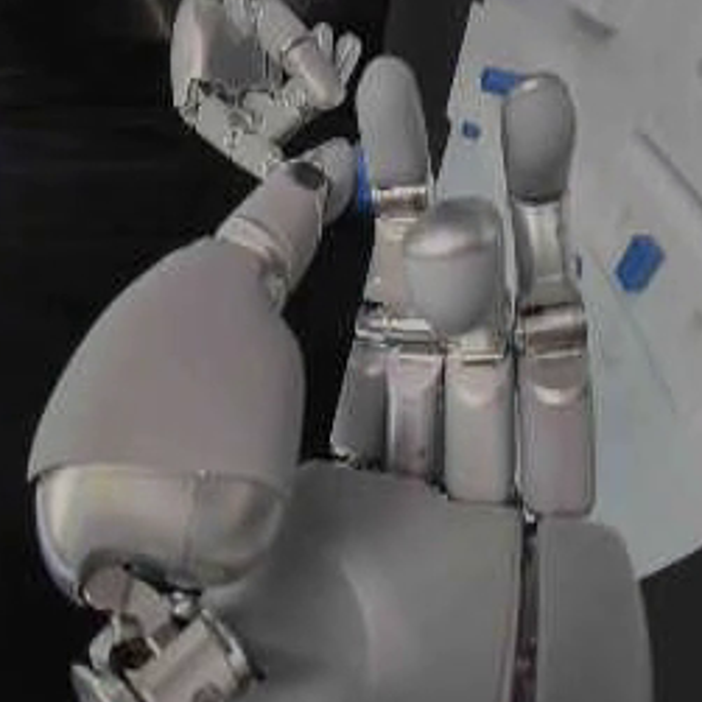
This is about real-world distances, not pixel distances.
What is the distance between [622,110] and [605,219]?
0.172 ft

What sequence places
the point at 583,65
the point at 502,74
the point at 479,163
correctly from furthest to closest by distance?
1. the point at 479,163
2. the point at 502,74
3. the point at 583,65

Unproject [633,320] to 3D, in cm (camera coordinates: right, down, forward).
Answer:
(15.5, -0.5, 17.5)

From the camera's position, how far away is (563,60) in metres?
0.201

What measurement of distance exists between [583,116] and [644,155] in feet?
0.188

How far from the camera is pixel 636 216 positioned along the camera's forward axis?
0.166 metres

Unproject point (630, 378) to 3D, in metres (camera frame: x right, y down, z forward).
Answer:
(0.159, 0.021, 0.183)

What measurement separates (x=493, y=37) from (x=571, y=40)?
0.311 ft

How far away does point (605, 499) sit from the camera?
0.204 metres

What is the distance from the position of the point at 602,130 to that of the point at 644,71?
41mm

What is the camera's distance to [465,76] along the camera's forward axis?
0.310 meters

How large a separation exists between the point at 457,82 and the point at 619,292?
0.795 ft

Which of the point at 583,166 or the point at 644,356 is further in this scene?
the point at 583,166

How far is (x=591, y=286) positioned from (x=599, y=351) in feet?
0.106

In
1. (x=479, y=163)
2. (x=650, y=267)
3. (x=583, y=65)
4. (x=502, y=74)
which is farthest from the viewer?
(x=479, y=163)

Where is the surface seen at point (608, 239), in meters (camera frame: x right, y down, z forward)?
(0.153, -0.045, 0.189)

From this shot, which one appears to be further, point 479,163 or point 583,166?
point 479,163

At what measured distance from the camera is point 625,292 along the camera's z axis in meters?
0.176

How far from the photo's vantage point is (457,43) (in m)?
0.347

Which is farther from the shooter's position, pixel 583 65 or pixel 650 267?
pixel 583 65

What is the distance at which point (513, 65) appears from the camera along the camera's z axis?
246mm

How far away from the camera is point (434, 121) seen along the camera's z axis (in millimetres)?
431

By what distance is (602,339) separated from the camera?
0.666 feet
